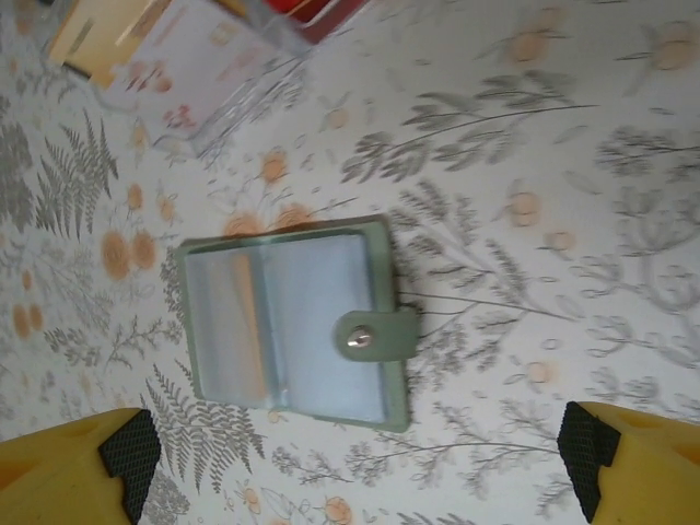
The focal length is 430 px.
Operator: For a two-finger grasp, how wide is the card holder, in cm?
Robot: 10.0 centimetres
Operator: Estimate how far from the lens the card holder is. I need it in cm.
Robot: 22.9 centimetres
